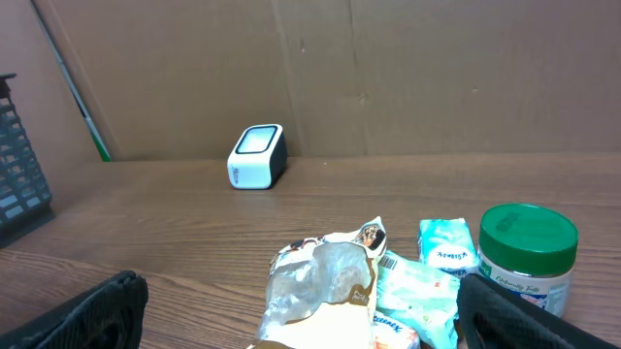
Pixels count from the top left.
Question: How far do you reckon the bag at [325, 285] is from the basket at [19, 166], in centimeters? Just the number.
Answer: 62.7

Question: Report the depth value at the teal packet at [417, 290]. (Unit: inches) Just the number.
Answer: 11.3

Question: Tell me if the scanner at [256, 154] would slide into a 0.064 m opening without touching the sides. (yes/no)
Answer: No.

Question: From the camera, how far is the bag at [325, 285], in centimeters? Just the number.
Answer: 28.9

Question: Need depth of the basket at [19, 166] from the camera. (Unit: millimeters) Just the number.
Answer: 574

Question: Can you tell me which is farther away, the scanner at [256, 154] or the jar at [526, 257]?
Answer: scanner

